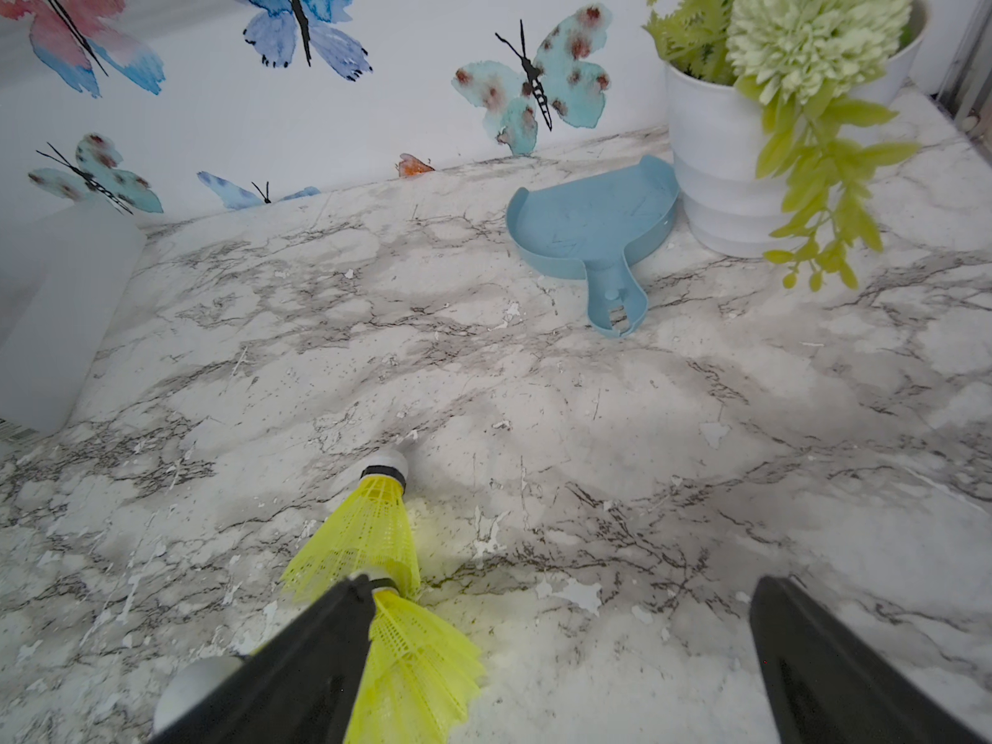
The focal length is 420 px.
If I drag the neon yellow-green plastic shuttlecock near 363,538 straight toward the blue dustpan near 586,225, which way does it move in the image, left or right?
Right.
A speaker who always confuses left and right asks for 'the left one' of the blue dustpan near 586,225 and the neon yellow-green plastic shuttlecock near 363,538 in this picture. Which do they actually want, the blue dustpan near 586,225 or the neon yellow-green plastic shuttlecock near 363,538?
The blue dustpan.
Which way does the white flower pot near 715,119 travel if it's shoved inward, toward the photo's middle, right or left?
Left.
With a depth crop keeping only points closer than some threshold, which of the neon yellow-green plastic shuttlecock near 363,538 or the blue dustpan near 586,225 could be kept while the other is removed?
The neon yellow-green plastic shuttlecock.
